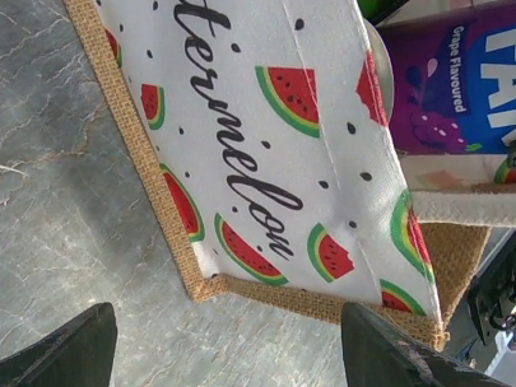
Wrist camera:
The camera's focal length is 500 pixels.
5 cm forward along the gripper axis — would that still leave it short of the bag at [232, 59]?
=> Yes.
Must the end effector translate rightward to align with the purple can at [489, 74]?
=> Yes.
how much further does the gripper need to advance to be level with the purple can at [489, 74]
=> 9.4 cm.
